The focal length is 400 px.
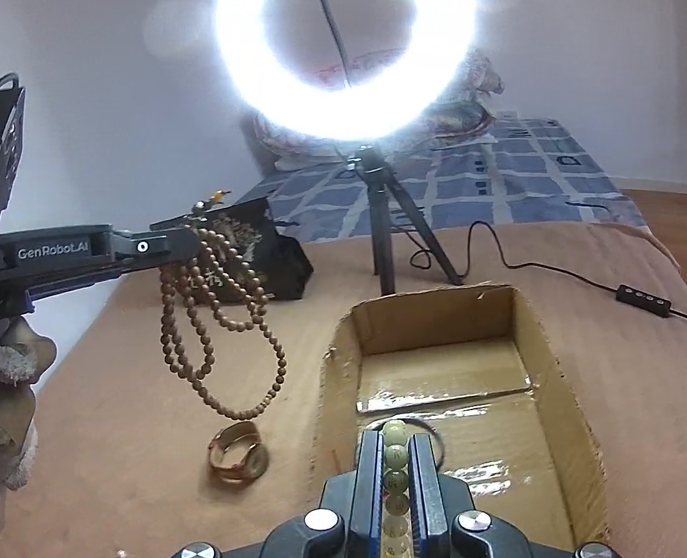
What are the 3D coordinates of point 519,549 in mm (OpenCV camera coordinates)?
(31, 49, 54)

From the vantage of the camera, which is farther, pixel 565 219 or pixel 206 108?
pixel 206 108

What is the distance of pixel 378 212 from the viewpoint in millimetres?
426

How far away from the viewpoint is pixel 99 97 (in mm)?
691

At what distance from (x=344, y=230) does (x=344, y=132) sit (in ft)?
1.153

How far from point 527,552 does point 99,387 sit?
600 mm

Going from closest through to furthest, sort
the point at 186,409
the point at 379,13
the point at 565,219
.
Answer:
the point at 186,409 < the point at 565,219 < the point at 379,13

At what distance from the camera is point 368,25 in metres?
1.328

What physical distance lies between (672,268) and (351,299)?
17.68 inches

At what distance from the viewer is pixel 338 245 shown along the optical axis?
654mm

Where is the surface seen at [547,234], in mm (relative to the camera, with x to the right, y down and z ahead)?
(296, -75, 531)

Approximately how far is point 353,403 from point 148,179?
791 mm

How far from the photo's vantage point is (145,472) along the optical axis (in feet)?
1.120

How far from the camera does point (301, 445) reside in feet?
1.079

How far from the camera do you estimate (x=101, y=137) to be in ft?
2.330

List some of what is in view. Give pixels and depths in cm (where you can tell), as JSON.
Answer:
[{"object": "bangle", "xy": [239, 454]}, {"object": "box", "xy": [541, 343], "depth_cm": 28.6}]

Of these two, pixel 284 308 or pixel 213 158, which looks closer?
pixel 284 308

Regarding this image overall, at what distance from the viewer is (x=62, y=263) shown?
0.126m
